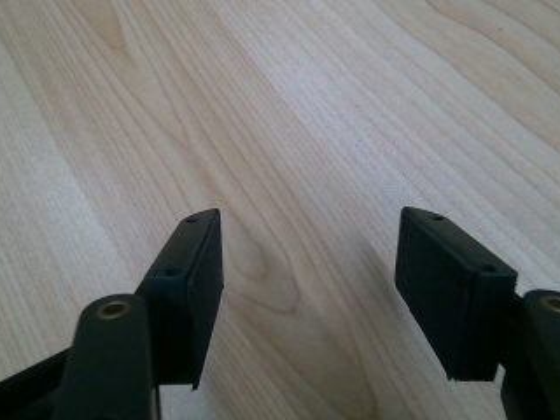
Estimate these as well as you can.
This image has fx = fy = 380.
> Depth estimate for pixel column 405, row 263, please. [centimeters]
It's about 9.7 centimeters away.
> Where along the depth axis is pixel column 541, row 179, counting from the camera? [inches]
It's roughly 4.8 inches from the lens.
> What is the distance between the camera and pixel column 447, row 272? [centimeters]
Roughly 7.4 centimeters.
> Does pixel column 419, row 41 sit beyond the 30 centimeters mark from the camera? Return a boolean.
false
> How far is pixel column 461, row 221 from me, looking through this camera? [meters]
Roughly 0.119 meters.
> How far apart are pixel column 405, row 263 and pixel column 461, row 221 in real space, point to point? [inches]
Around 1.4 inches, point to point.
